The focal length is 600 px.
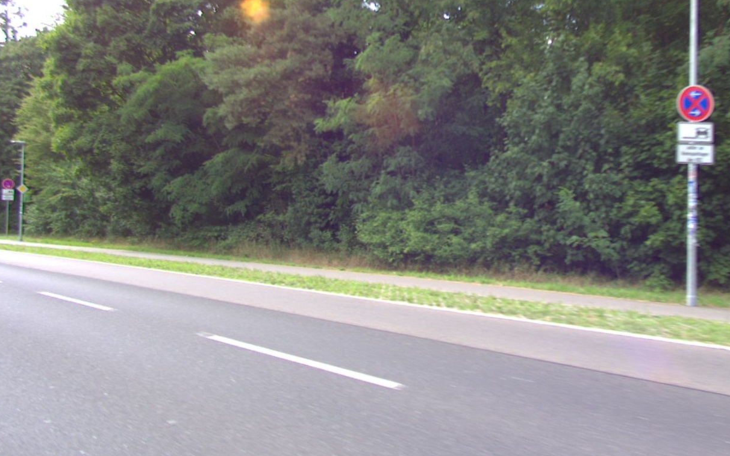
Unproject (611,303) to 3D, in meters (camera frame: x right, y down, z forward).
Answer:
(4.11, 1.23, 9.67)

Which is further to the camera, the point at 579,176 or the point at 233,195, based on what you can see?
the point at 233,195

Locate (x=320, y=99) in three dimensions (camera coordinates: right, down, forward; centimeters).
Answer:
(-144, -419, 2028)

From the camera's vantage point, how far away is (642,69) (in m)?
13.5

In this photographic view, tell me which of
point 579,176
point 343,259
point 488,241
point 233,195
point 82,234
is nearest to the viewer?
point 579,176

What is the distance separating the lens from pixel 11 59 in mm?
49234

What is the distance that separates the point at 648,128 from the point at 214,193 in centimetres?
1609

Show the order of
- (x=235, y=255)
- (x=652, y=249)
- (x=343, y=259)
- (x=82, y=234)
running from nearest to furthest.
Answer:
(x=652, y=249), (x=343, y=259), (x=235, y=255), (x=82, y=234)

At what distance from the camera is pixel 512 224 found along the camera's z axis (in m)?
14.4

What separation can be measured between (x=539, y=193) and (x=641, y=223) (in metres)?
2.56

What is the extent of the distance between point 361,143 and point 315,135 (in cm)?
438

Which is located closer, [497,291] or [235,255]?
[497,291]

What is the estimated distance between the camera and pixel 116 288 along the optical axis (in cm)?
1210

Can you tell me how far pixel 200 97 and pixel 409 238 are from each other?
53.2 ft

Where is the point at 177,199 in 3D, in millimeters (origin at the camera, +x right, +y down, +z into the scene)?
(-7664, -1183, 25962)

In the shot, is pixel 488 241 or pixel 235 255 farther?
pixel 235 255

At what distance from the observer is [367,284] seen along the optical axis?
1253cm

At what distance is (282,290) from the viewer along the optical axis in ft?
36.9

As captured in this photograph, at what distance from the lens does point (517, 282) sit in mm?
13956

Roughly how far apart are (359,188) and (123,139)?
45.8ft

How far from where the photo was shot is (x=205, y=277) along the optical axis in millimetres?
13918

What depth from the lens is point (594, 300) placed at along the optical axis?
32.7 ft

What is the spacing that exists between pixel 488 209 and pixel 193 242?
49.7 ft
